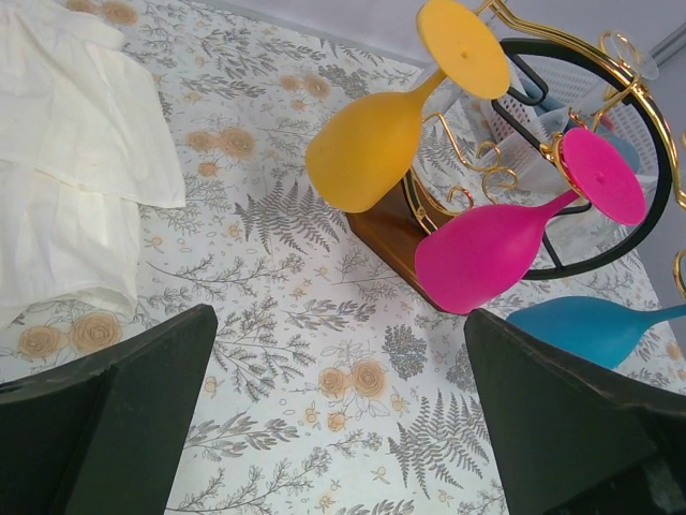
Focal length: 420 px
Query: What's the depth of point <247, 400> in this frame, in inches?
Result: That's 15.1 inches.
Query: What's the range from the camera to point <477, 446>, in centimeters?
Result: It's roughly 46.0 centimeters from the lens.
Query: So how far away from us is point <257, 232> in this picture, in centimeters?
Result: Somewhere near 46.0 centimeters.
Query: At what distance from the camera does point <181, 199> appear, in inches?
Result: Approximately 16.9 inches.
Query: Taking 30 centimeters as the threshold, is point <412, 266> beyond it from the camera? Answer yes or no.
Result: yes
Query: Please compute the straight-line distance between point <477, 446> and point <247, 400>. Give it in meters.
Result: About 0.262 meters, straight-line.
